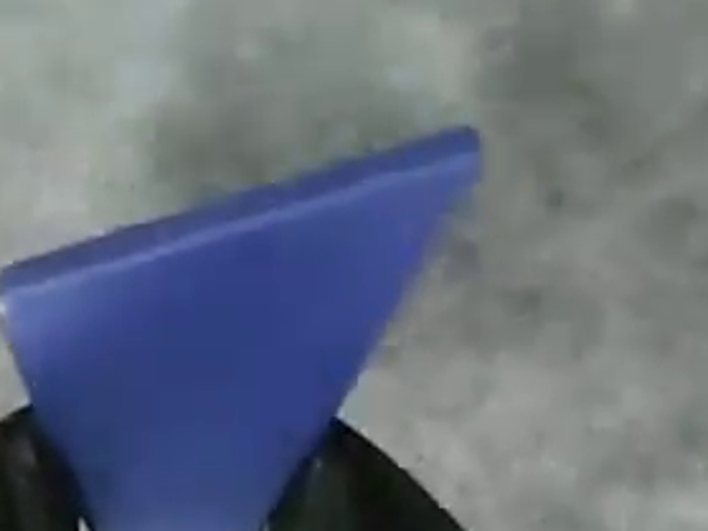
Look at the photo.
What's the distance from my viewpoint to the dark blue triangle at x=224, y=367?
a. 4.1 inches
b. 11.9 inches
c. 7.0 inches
a

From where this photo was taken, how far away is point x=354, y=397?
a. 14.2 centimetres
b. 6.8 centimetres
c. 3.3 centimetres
a

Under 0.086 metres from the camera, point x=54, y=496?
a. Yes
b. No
b

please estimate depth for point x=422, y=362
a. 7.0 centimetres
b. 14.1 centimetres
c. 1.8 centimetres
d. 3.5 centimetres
b

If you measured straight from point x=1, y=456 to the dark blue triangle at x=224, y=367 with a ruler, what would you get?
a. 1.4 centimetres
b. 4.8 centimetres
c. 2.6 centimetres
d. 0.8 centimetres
c

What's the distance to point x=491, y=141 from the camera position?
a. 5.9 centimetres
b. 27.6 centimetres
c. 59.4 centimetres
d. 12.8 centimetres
d

